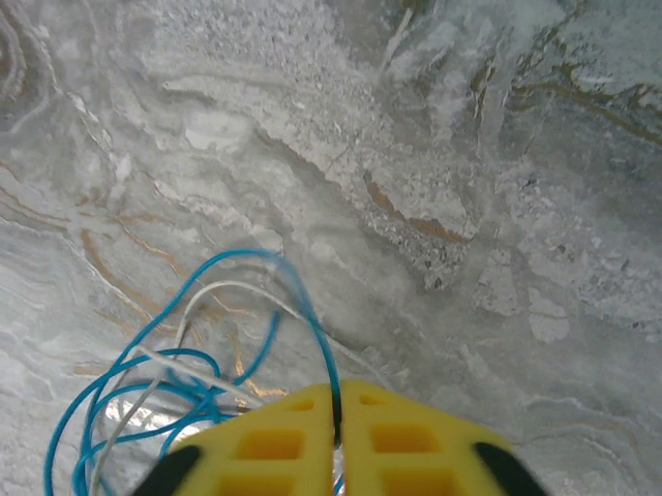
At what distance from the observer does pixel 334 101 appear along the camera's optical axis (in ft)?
0.45

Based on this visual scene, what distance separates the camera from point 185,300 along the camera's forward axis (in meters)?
0.14

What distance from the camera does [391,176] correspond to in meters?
0.13

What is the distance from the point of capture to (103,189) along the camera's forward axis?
5.74 inches

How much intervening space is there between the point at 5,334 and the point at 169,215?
0.08 metres

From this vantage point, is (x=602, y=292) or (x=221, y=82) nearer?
(x=602, y=292)

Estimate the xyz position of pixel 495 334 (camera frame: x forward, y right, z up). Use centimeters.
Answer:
(12.4, 5.0, -2.7)

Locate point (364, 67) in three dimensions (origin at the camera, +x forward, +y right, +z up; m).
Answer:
(0.135, 0.011, 0.061)

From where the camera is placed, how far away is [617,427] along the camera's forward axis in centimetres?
11.8

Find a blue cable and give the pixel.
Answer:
(310, 320)

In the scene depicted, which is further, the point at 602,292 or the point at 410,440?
the point at 602,292

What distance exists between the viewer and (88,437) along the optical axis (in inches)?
5.48

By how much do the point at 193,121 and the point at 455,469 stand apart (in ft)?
0.43

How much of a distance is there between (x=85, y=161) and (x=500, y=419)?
167 millimetres

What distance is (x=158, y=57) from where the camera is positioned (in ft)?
0.48

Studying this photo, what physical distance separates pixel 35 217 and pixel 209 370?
8.8 cm

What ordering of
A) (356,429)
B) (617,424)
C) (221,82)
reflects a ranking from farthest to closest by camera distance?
(221,82) → (617,424) → (356,429)

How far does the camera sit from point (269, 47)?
0.14 meters
